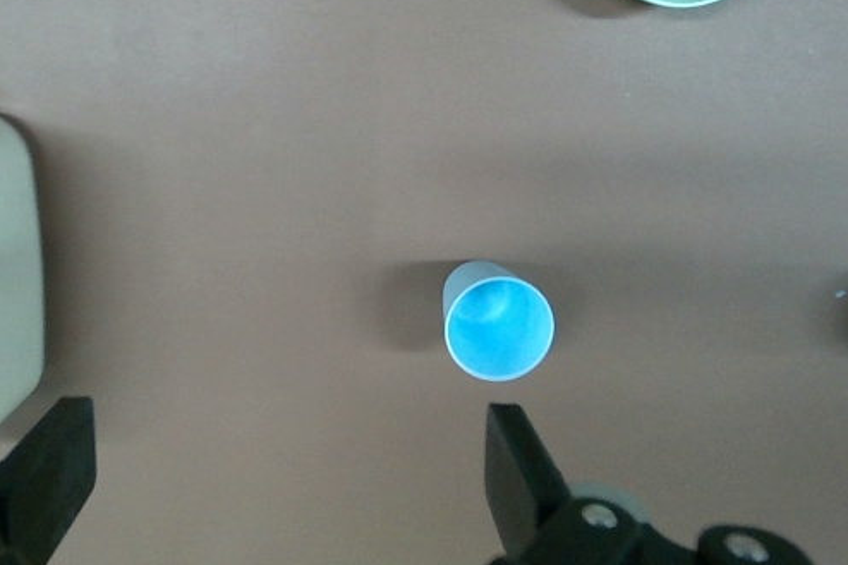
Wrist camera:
tcp to the blue cup seen at [496, 316] along the approach axis, how far
Measure in inches. Roughly is fine.
Answer:
15 in
Quick one: lateral offset from the jaws to the blue cup seen at [496, 316]? Measure in inches. Roughly is fine.
Answer:
6 in right
